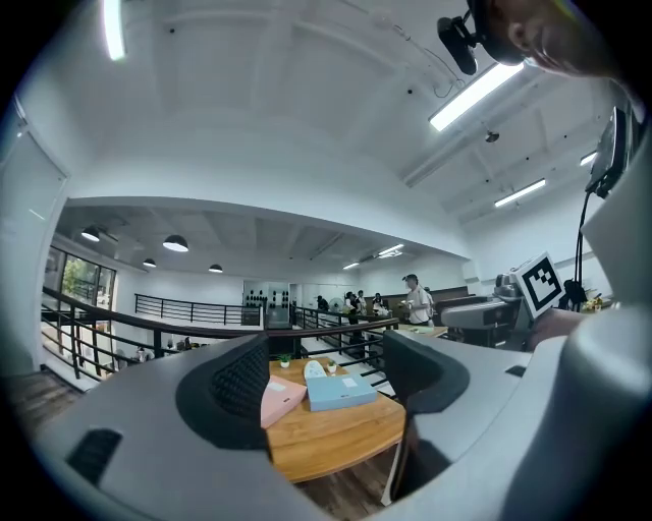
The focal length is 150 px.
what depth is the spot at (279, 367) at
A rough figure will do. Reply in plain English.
That's 3 ft.
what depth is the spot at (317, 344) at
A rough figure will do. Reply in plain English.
That's 14 ft.
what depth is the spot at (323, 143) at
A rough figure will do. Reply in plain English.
That's 7 ft.
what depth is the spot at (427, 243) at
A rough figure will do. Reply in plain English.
That's 8 ft.
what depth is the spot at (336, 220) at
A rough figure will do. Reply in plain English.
That's 6 ft.
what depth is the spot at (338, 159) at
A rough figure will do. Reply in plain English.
That's 7 ft.
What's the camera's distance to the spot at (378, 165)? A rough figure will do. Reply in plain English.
The depth is 8 ft.
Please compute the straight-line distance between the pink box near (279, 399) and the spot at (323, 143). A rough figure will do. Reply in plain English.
~9 ft
